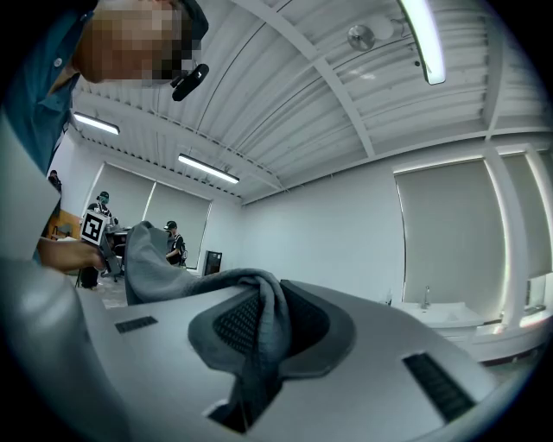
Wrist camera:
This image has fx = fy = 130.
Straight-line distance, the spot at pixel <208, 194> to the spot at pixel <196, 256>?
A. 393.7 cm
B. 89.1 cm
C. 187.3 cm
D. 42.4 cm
C.
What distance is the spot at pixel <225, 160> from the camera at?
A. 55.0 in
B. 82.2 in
B.
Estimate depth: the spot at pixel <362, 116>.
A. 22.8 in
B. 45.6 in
B.
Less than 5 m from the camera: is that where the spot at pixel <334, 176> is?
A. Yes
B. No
A.
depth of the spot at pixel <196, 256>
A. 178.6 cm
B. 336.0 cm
B.
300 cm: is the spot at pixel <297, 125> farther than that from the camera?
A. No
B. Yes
A.
